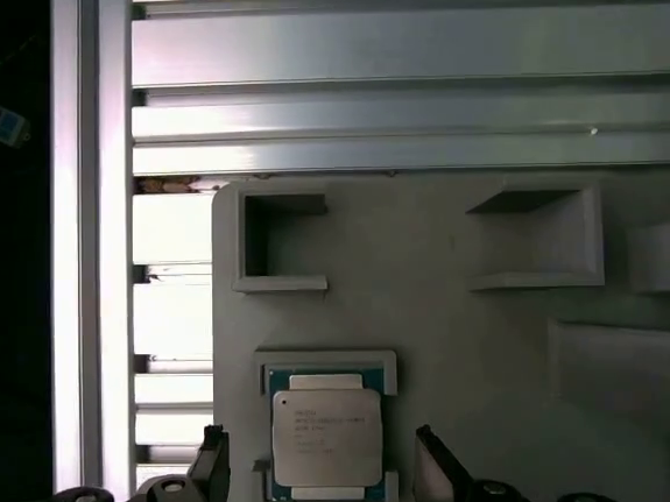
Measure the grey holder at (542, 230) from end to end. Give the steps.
Real size ≈ 4.6 cm
Endpoints: (483, 237), (602, 233)
Size in pixels = √((602 − 483)² + (237 − 233)²) = 119 px
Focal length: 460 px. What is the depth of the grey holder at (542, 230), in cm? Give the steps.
Distance from the camera = focal length × real size ÷ size in pixels = 460 × 4.6 ÷ 119 = 17.8 cm
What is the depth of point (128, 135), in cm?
20.7
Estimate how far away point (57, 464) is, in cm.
20.2
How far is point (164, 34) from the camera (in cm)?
20.8
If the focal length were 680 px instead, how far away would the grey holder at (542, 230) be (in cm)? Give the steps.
Distance from the camera = focal length × real size ÷ size in pixels = 680 × 4.6 ÷ 119 = 26.3 cm
